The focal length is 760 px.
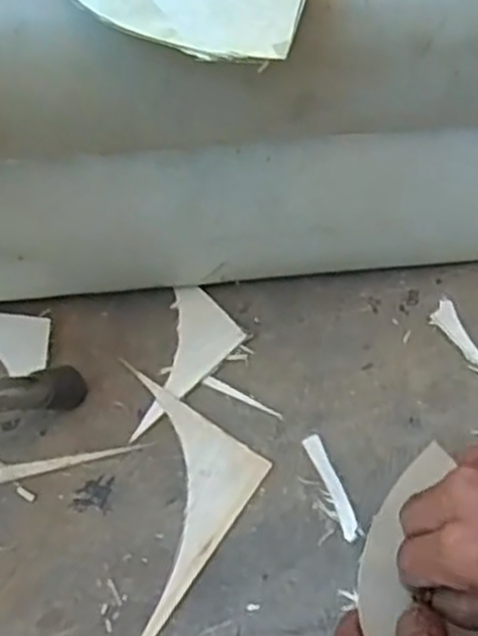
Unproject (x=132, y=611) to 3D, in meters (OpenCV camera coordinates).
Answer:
(-0.066, 0.182, 0.513)

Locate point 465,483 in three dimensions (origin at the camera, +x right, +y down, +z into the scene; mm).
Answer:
(108, 77, 371)

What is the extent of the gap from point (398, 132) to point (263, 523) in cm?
27.2

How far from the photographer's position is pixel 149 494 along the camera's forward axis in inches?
21.58

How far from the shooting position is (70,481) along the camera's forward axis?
556 mm

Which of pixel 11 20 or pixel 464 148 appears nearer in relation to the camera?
pixel 11 20

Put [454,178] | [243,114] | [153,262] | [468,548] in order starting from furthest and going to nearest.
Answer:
[153,262]
[454,178]
[243,114]
[468,548]

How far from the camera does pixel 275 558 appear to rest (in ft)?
1.701

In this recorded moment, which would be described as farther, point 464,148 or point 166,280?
point 166,280

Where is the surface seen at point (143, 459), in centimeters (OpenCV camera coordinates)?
(-6.7, 9.8, 55.9)

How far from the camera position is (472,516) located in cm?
36.2

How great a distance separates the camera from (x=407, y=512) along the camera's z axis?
41.9 centimetres

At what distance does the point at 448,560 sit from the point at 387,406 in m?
0.199

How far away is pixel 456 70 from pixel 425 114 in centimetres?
4.0

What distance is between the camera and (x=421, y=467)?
49.4cm

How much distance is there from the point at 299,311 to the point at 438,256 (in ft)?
0.391

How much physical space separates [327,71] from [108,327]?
29.6 cm

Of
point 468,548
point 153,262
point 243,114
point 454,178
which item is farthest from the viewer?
point 153,262

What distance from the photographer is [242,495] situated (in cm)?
54.0

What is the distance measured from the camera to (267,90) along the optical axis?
41.6 cm

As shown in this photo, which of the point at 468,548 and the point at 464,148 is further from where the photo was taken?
the point at 464,148

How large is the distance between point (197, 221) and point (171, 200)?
28 mm

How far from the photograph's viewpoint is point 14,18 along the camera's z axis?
38.6cm
